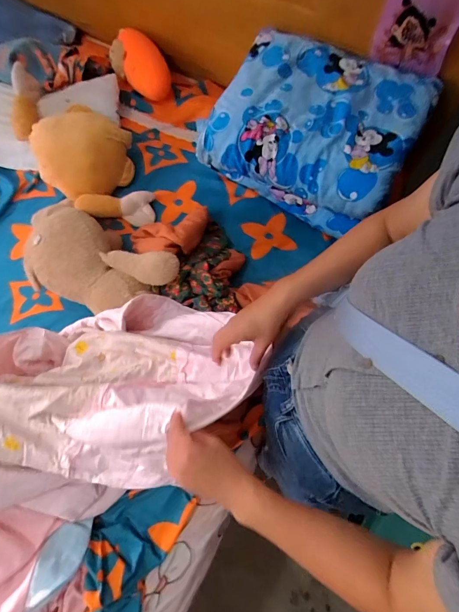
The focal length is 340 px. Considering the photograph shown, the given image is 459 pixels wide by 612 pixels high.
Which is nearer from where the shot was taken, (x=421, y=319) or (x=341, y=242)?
(x=421, y=319)

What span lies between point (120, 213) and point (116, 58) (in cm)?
64.2

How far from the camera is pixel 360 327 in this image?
1.042 ft

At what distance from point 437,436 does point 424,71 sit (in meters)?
1.090

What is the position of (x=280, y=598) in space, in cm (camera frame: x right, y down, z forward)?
(16.7, 96.3, 114.8)

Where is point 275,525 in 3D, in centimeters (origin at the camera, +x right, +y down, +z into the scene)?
(5.1, 24.1, 38.1)

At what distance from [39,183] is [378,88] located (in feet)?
3.478

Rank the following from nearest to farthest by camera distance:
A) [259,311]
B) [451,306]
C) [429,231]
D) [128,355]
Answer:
[451,306], [429,231], [259,311], [128,355]

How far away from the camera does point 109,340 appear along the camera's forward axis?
0.757m

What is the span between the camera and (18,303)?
3.185ft

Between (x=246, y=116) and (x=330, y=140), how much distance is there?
0.725 ft

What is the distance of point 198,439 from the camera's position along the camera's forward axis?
1.441 ft

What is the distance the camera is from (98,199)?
101.3 cm

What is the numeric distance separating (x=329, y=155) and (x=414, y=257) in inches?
25.67

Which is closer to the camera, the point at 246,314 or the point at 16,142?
the point at 246,314

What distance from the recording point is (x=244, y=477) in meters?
0.404

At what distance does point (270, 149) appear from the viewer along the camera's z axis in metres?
0.852

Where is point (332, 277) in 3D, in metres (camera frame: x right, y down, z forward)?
(0.143, -0.041, 0.475)

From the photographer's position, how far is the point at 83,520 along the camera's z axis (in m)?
0.748

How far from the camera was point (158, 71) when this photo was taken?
46.38 inches

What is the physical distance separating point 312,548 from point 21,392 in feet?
1.785

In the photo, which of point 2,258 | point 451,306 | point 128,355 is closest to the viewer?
point 451,306

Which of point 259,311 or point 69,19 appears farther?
point 69,19
